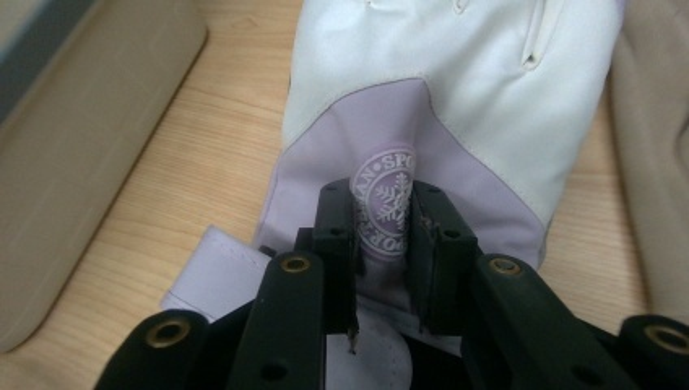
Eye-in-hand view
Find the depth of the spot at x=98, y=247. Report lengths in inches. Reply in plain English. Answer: The range from the camera to the spot at x=98, y=247 is 8.1 in.
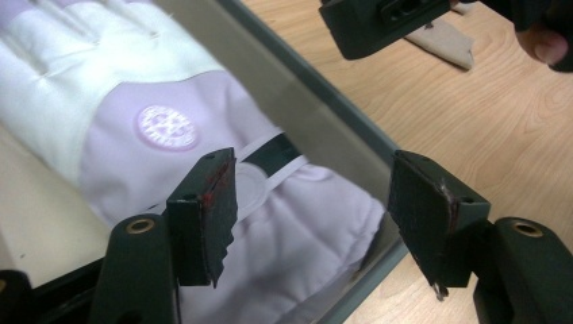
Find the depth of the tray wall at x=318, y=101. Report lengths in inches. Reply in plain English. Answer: The range from the camera to the tray wall at x=318, y=101 is 7.1 in.
